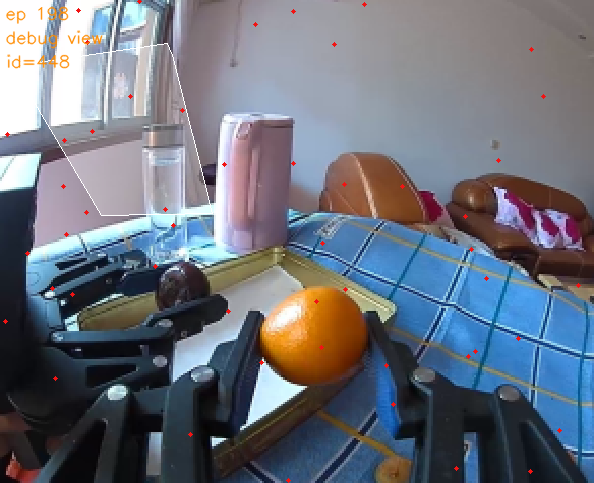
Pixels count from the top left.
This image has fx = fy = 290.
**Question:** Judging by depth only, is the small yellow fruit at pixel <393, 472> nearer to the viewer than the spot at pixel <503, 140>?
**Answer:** Yes

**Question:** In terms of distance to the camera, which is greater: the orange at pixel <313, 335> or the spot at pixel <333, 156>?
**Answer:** The spot at pixel <333, 156> is more distant.

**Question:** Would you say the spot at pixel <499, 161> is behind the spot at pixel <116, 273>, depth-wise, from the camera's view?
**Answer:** Yes

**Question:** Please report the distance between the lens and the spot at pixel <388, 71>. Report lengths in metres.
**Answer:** The camera is 2.12m from the spot at pixel <388, 71>.

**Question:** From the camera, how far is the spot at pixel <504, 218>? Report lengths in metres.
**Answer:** Looks like 1.91m.

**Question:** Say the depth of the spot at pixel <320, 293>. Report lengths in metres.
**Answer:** I'd estimate 0.10m.

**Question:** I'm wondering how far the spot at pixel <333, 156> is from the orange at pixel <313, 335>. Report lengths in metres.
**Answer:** Best guess: 2.50m.

